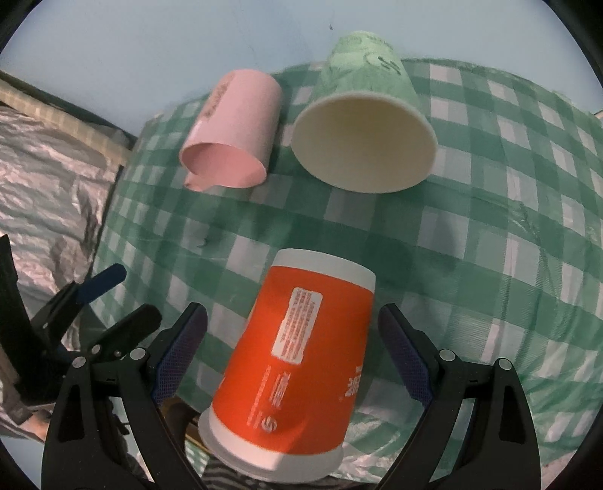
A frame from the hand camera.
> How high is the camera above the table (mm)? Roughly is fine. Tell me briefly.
The camera is at 155 mm.
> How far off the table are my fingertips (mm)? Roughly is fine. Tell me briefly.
The tips are 31 mm up.
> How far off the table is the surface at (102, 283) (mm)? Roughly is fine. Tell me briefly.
It's 74 mm up.
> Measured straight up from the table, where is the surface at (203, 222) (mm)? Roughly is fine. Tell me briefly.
It's 0 mm up.
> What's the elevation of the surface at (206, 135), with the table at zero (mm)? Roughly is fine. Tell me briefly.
It's 70 mm up.
